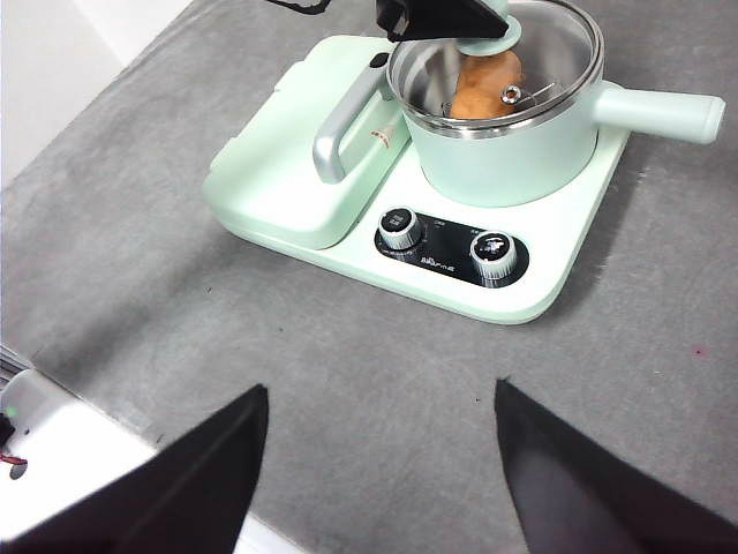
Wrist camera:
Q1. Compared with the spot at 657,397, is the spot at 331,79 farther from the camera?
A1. Yes.

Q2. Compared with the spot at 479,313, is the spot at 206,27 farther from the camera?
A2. Yes.

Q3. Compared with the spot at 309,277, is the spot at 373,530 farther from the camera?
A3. No.

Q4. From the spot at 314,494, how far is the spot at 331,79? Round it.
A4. Approximately 40 centimeters.

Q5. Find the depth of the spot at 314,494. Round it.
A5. Approximately 40 centimeters.

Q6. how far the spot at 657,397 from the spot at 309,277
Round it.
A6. Approximately 32 centimeters.

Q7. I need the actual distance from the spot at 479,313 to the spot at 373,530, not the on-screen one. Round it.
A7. Approximately 18 centimeters.

